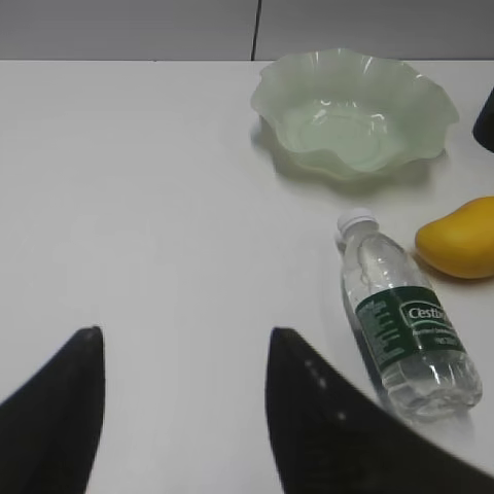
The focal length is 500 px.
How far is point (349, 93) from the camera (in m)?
0.610
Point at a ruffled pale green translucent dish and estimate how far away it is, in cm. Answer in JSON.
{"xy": [350, 113], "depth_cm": 60.7}
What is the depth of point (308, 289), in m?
0.431
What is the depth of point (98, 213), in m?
0.493
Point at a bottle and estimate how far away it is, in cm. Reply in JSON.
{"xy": [430, 378], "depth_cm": 33.1}
